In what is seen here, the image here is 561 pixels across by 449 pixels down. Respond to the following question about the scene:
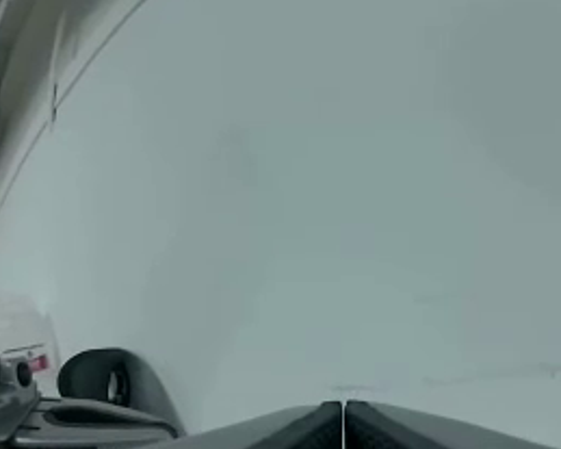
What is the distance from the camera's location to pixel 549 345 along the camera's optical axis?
0.260 m

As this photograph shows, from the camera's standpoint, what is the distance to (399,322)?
0.374m

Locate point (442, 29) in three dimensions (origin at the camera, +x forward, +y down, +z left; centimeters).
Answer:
(36.3, -26.1, -20.2)

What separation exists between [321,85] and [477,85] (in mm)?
228

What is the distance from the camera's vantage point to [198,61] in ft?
2.276

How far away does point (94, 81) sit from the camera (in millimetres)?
1094

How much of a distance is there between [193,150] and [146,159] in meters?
0.193

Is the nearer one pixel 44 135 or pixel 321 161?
pixel 321 161

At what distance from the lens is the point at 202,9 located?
717 millimetres

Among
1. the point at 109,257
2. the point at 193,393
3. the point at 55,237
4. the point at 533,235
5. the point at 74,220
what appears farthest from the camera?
the point at 55,237

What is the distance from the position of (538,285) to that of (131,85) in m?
1.044

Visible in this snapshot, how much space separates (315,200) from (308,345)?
213 millimetres

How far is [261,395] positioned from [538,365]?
420 millimetres

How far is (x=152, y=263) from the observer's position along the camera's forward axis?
2.405 ft

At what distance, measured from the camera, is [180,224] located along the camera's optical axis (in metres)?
0.672

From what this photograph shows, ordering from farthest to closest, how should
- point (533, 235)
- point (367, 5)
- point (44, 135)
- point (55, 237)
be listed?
1. point (44, 135)
2. point (55, 237)
3. point (367, 5)
4. point (533, 235)

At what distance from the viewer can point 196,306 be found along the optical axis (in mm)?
625

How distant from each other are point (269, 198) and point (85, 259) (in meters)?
0.783

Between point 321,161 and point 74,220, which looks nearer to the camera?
point 321,161

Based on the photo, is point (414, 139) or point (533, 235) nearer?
point (533, 235)

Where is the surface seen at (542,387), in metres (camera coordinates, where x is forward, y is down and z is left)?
(0.258, 0.176, -0.279)

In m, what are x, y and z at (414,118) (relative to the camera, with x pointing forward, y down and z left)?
(0.382, -0.137, -0.165)

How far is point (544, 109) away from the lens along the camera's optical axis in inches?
11.07
